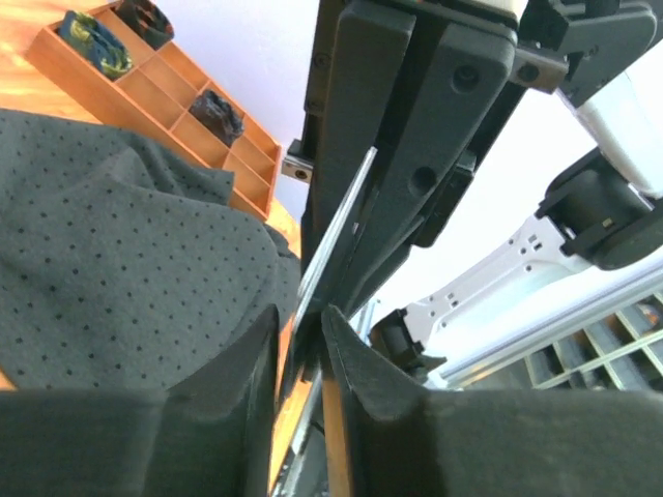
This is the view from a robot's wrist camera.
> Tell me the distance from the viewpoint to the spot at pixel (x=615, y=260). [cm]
42.1 centimetres.
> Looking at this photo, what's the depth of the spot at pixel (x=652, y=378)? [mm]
4213 millimetres.
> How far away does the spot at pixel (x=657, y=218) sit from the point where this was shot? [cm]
38.8 centimetres.
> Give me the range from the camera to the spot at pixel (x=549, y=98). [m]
0.733 metres.
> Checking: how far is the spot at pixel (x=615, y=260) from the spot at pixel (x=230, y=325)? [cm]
37.1 centimetres.
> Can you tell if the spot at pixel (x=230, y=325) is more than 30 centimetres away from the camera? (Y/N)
Y.
